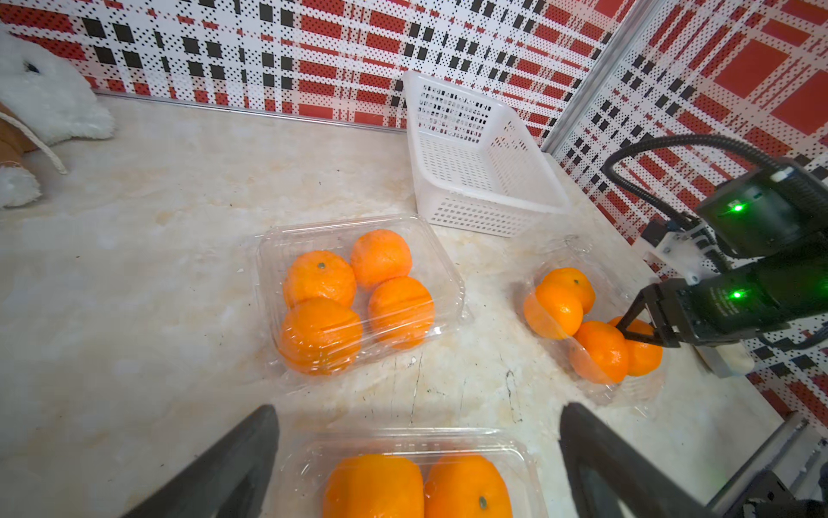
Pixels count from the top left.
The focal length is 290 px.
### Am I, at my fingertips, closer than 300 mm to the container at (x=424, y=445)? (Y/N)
Y

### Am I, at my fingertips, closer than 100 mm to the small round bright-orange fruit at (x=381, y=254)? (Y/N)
N

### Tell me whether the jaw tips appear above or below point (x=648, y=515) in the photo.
above

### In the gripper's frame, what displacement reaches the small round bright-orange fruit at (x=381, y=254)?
42 mm left; 59 mm down; 233 mm forward

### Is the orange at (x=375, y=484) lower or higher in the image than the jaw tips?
lower

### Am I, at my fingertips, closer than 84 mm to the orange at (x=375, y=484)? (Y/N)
N

